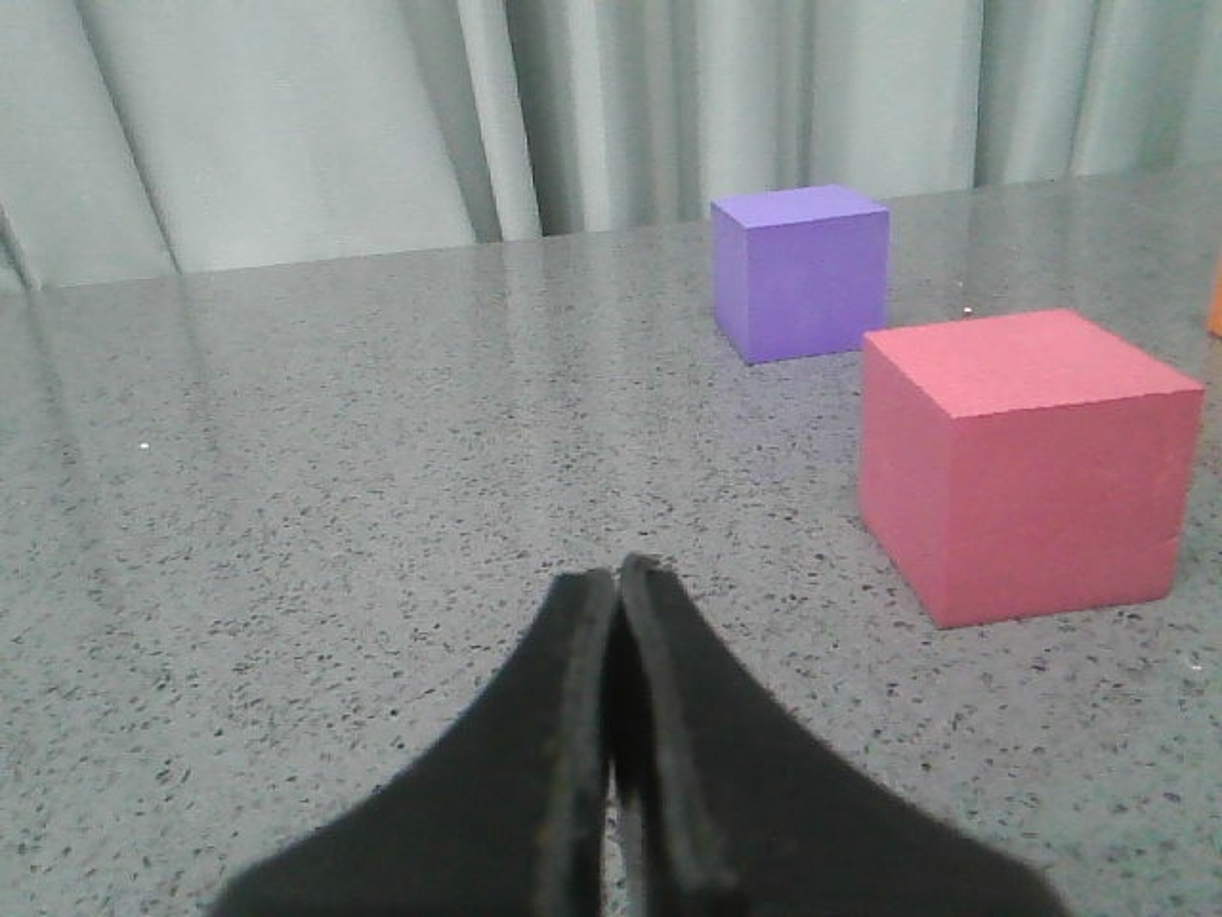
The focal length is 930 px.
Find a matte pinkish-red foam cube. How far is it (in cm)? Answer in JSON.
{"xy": [1028, 440], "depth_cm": 21.5}
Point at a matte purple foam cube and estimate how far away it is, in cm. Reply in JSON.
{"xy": [799, 256], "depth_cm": 38.4}
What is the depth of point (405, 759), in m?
0.21
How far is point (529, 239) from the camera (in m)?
0.64
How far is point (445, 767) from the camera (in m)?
0.07
